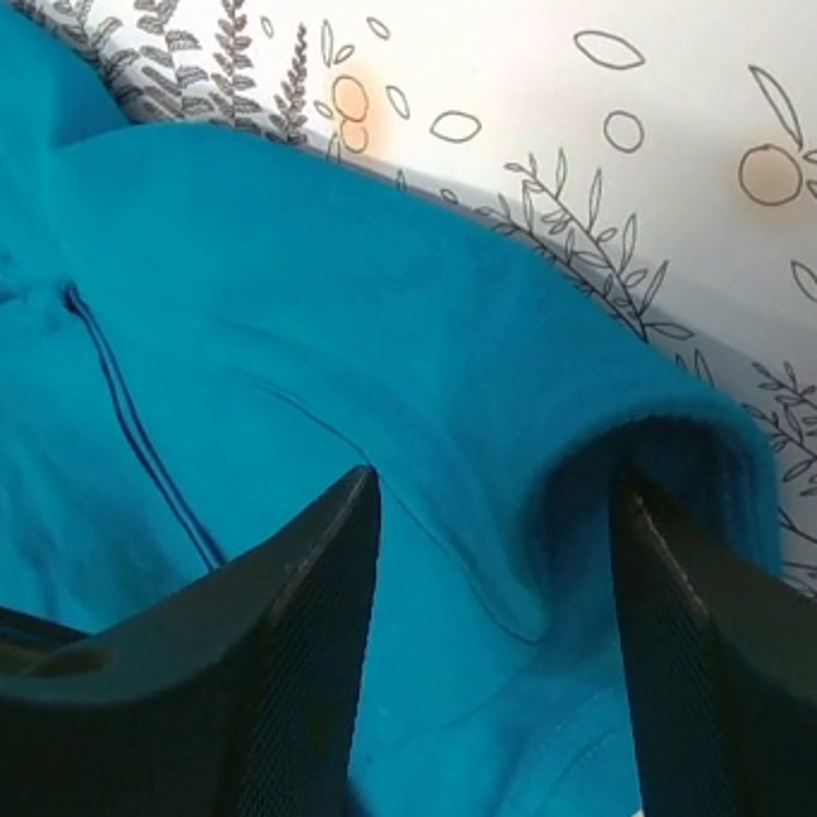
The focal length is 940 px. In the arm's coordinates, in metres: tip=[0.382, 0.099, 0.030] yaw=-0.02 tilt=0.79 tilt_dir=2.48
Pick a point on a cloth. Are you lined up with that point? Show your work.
Cloth: pixel (82, 343)
Spot straight below the gripper: (497, 483)
Offset right in the picture ≈ -0.143 m
Offset up in the picture ≈ -0.016 m, after correcting for the viewing angle (in raw pixels, the point is above the landing spot)
Picture right, in the arm's axes = (cos(yaw), sin(yaw)) = (cos(-0.02), sin(-0.02)) = (1.000, -0.020)
Picture up, in the arm's axes = (-sin(yaw), cos(yaw)) = (0.020, 1.000)
Move = offset right × picture right + offset up × picture up = -0.143 × (1.000, -0.020) + (-0.016) × (0.020, 1.000) = (-0.143, -0.013) m
Goal = tip + move = (0.382, 0.099) + (-0.143, -0.013) = (0.239, 0.086) m
Length of the move = √((-0.143)² + (-0.013)²) = 0.144 m
Lined up (within 0.02 m)? 0.144 ≥ 0.02, so no
